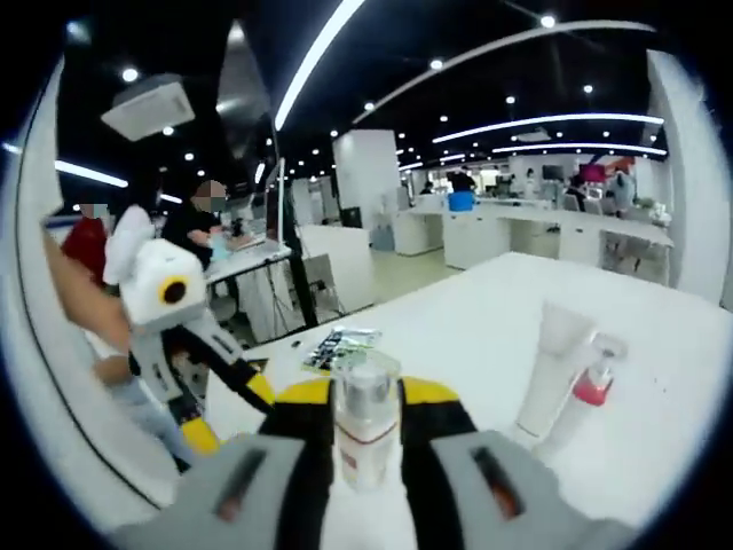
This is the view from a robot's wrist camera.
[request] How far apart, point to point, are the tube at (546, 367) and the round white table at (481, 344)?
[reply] The actual distance between the tube at (546, 367) and the round white table at (481, 344) is close to 0.26 m.
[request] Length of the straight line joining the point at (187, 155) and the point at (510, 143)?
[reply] The point at (187, 155) and the point at (510, 143) sit about 7.19 m from each other.
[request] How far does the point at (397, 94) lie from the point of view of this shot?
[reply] The distance from the camera to the point at (397, 94) is 2.93 m.
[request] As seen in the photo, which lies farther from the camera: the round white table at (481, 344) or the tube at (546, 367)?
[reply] When the round white table at (481, 344) and the tube at (546, 367) are compared by camera distance, the farther is the round white table.
